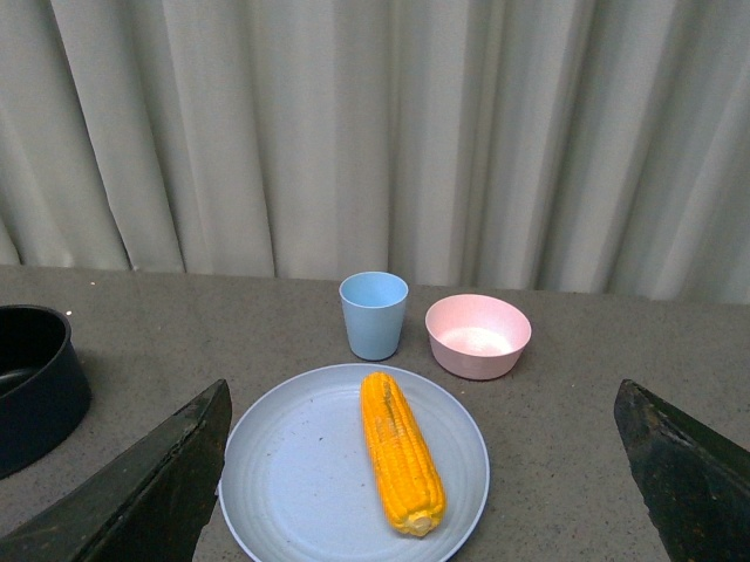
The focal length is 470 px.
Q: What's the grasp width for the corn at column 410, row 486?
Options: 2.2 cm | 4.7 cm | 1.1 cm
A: 4.7 cm
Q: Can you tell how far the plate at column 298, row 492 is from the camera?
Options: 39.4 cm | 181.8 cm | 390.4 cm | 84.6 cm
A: 39.4 cm
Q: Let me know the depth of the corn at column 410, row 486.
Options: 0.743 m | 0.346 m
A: 0.346 m
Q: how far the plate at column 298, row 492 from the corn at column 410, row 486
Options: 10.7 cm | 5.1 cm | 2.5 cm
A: 10.7 cm
